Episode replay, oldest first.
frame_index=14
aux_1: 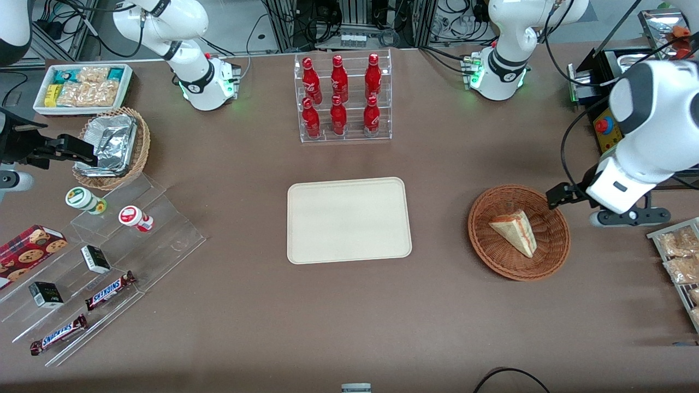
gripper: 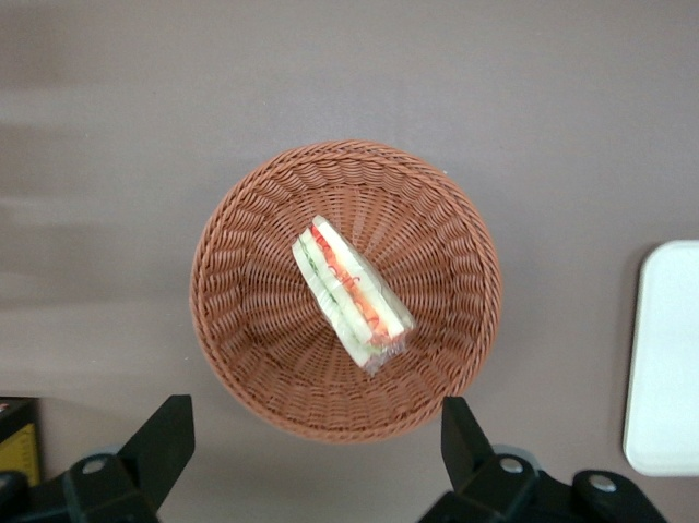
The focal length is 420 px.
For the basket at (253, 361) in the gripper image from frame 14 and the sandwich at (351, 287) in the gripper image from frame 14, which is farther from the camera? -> basket
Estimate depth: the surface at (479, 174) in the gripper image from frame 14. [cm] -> 43.4
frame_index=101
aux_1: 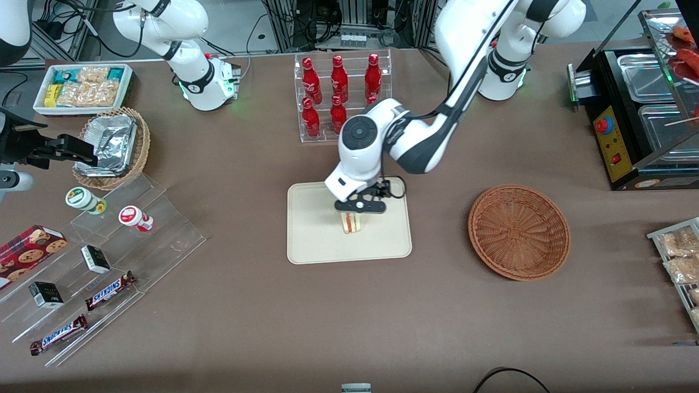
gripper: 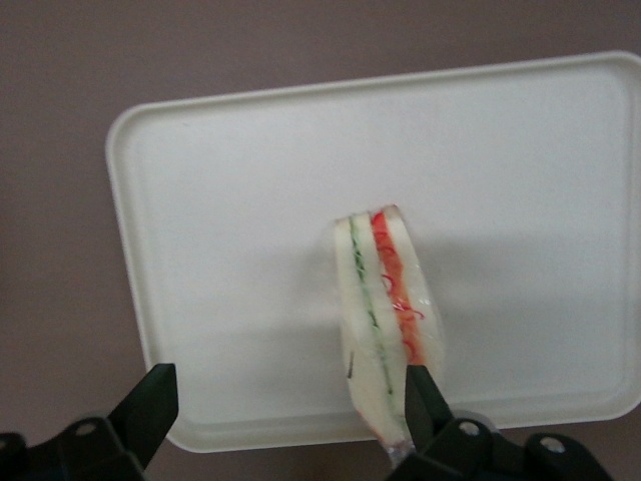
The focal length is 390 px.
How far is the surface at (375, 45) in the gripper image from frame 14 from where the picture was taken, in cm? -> 41.4
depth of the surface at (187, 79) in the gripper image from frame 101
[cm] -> 27.2
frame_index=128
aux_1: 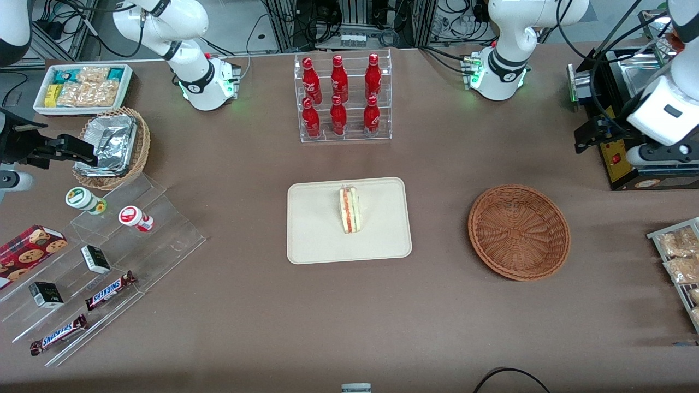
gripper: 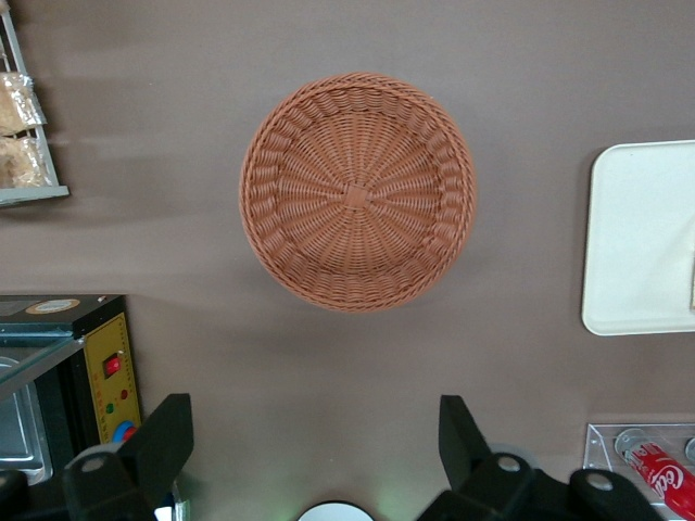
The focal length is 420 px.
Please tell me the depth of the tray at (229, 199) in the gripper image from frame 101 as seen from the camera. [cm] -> 28.3
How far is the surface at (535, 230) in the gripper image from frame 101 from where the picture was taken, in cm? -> 28.5
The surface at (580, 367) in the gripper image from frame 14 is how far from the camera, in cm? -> 46.7
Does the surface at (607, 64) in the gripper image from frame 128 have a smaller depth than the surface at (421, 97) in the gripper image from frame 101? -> No.
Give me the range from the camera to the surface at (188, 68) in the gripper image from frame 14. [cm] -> 41.8
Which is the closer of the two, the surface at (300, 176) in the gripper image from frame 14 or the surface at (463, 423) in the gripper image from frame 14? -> surface at (463, 423) in the gripper image from frame 14
